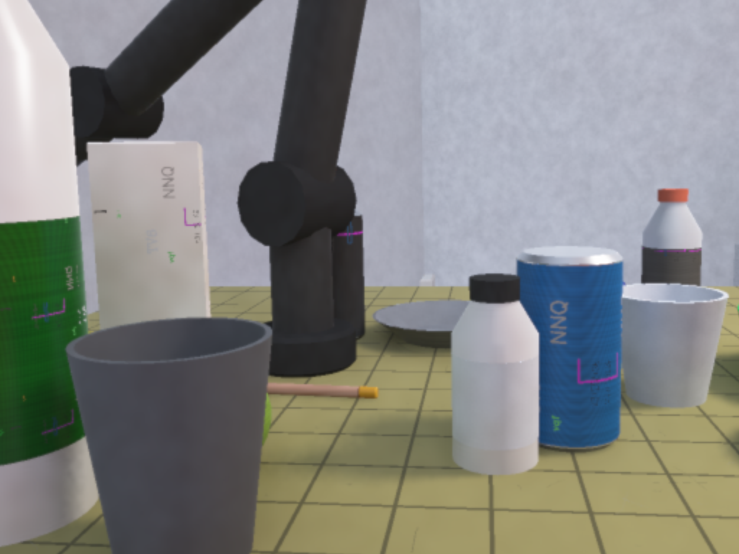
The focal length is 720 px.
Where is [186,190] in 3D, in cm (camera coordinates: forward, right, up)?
(47.5, -11.9, 5.6)

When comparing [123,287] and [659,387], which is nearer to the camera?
[123,287]

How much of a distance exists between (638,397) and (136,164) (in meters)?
0.390

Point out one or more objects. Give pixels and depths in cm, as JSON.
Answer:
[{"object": "bottle", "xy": [494, 380], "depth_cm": 40.8}, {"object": "can", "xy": [575, 343], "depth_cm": 43.0}, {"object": "cup", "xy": [670, 341], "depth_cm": 50.4}]

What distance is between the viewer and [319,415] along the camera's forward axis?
0.528 m

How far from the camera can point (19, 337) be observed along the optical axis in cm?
35.1

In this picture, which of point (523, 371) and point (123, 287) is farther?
point (123, 287)

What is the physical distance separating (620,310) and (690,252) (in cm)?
33.5

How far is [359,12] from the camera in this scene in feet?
1.925

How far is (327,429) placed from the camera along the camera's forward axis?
0.499m

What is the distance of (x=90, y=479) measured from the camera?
0.394 meters

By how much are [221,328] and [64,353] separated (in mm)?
79

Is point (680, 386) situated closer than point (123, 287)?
No

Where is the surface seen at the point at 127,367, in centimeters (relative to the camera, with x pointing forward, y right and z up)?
(28.9, -9.5, -3.5)

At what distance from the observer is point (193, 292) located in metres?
0.485

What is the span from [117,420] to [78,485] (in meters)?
0.112

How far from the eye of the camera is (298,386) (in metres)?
0.572

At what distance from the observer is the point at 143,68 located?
0.711 meters
